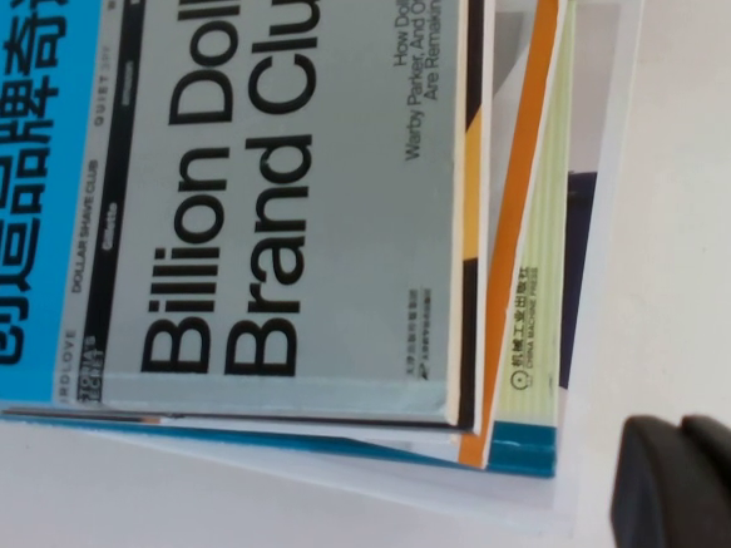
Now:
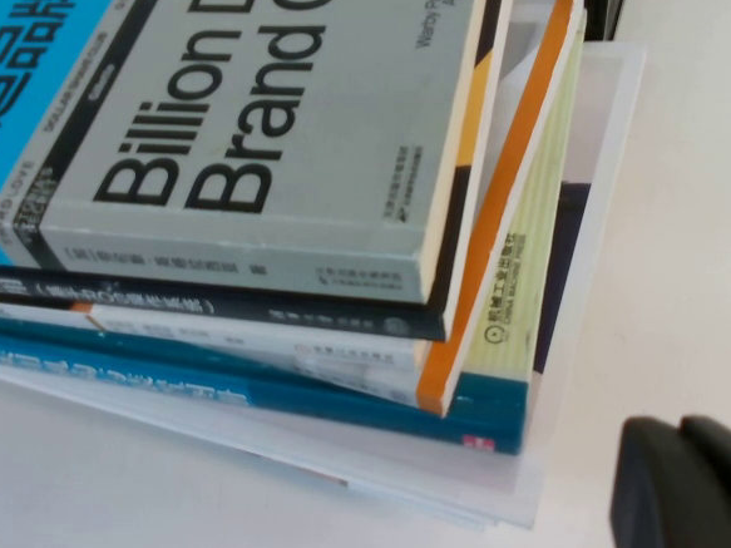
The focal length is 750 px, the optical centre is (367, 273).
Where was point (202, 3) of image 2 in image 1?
[181, 111]
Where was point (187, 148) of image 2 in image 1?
[211, 304]
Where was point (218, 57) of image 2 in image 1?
[214, 184]
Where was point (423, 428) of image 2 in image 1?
[467, 467]
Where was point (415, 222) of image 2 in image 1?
[436, 378]
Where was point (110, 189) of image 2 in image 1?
[153, 357]
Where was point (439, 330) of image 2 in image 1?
[471, 432]
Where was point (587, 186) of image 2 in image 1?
[593, 175]
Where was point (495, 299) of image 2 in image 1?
[516, 342]
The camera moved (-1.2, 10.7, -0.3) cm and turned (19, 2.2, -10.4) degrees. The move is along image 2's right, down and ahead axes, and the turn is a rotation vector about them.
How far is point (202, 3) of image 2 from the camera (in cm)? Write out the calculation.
Same point in image 1: (181, 111)
Lens distortion: small
Without the rotation = (181, 111) rotated by (-19, -2.2, 10.4) degrees = (164, 328)
Parallax in y = 328 - 3 = 325 px
Pixels from centre = 328 - 273 = 55 px
Depth = (focal length × move down - pixels from centre × move ahead) / parallax = (750 × 10.7 - 55 × (-0.3)) / 325 = (8025 - (-16.5)) / 325 = 8041.5 / 325 = 24.7 cm
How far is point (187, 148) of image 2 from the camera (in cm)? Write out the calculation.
Same point in image 1: (211, 304)
Lens distortion: small
Without the rotation = (211, 304) rotated by (-19, -2.2, 10.4) degrees = (142, 532)
Parallax in y = 532 - 148 = 384 px
Pixels from centre = 532 - 273 = 259 px
Depth = (focal length × move down - pixels from centre × move ahead) / parallax = (750 × 10.7 - 259 × (-0.3)) / 384 = (8025 - (-77.7)) / 384 = 8102.7 / 384 = 21.1 cm
